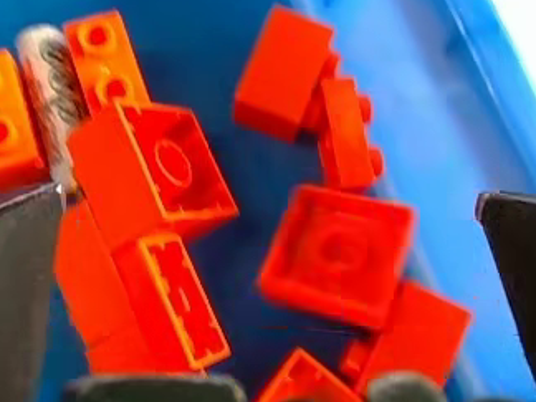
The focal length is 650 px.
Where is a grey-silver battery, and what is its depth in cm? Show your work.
Position in the image: (42, 45)
Endpoints: (35, 115), (82, 101)
Span in the image = √((82 − 35)² + (115 − 101)²) = 49 px
Real span ≈ 1.2 cm
Distance = focal length × real span / span in the image = 650 × 1.2 / 49 = 15.9 cm
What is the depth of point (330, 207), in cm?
15.5
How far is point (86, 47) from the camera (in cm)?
15.9
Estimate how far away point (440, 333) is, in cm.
14.8
